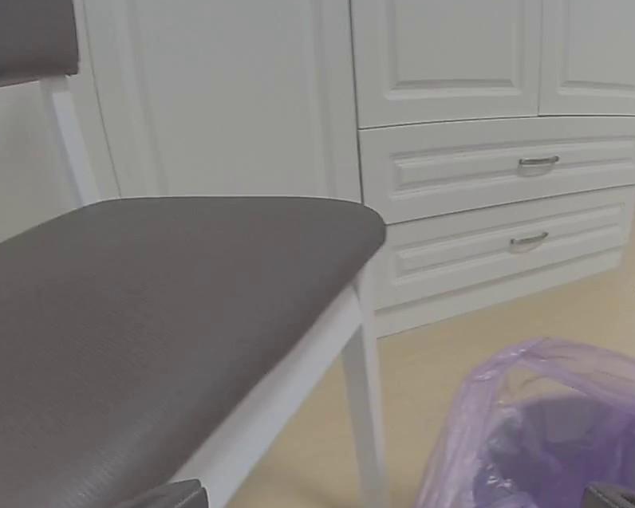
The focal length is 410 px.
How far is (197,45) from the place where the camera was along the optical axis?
0.599 m

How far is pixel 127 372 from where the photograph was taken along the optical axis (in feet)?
0.510

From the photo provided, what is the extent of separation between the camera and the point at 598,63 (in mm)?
750

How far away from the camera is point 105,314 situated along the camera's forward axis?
201 millimetres

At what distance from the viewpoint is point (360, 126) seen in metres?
0.701

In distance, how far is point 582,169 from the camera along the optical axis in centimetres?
84.3

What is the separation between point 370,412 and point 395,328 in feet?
1.721

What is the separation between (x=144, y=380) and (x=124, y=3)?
2.043 ft

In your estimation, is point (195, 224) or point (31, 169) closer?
point (195, 224)

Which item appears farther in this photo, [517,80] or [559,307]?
[559,307]

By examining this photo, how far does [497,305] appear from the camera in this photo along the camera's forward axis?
93.9cm

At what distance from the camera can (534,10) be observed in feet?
2.233

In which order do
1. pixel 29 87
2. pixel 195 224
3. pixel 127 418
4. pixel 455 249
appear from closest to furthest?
pixel 127 418 → pixel 195 224 → pixel 29 87 → pixel 455 249

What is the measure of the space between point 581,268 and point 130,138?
3.562ft

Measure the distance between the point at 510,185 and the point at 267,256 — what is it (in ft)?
2.402

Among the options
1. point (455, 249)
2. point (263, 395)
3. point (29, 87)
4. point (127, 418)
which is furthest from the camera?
point (455, 249)

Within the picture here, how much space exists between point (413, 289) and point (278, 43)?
539mm

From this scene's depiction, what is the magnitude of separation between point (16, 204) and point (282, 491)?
621 millimetres

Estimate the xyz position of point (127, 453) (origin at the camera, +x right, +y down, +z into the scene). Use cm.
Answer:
(-6.4, 6.3, 12.3)

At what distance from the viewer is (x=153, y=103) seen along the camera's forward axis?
615mm

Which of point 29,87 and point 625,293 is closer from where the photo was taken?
point 29,87

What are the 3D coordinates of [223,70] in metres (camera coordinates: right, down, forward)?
(-0.151, -0.284, 0.622)

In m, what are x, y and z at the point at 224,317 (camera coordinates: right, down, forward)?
(-0.042, 0.028, 0.186)
